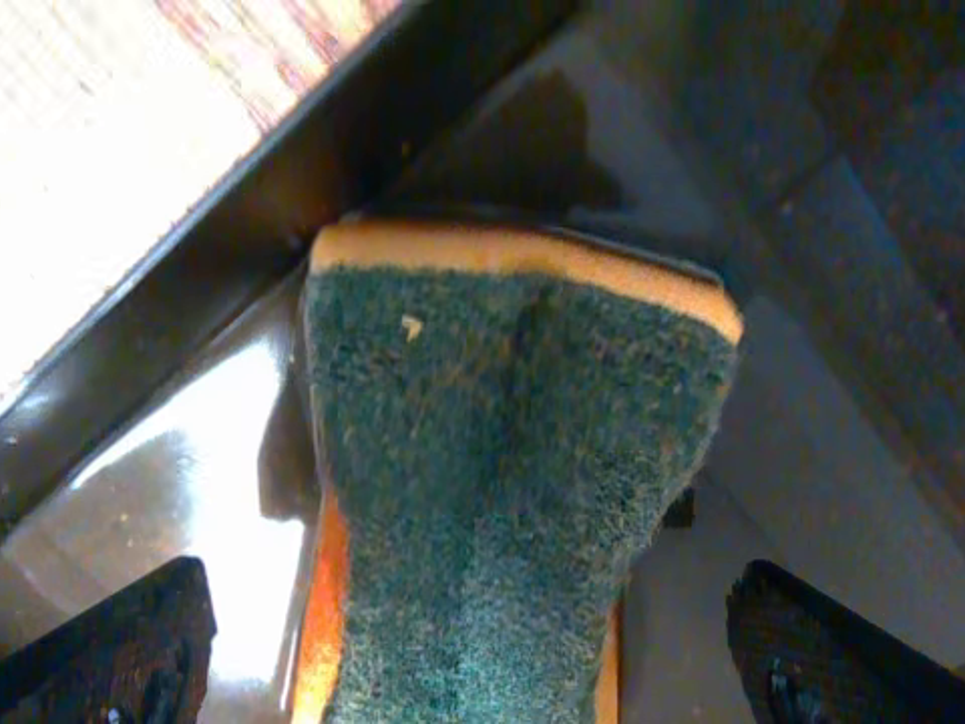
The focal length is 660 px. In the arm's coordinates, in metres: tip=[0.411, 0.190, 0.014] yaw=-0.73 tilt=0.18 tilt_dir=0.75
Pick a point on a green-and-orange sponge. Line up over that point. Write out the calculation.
Green-and-orange sponge: pixel (507, 483)
Where the gripper would land: (465, 594)
Gap right in the picture ≈ 0.006 m
Gap up in the picture ≈ 0.022 m
Picture right, in the arm's axes = (cos(yaw), sin(yaw)) = (cos(-0.73), sin(-0.73)) = (0.745, -0.667)
Picture up, in the arm's axes = (-sin(yaw), cos(yaw)) = (0.667, 0.745)
Move = gap right * picture right + gap up * picture up = 0.006 * (0.745, -0.667) + 0.022 * (0.667, 0.745) = (0.019, 0.012) m
New position = tip + move = (0.411, 0.190) + (0.019, 0.012) = (0.430, 0.202) m
Length of the move = sqrt(0.019^2 + 0.012^2) = 0.022 m
Lined up to begin with (within 0.02 m)? 0.022 >= 0.02, so no
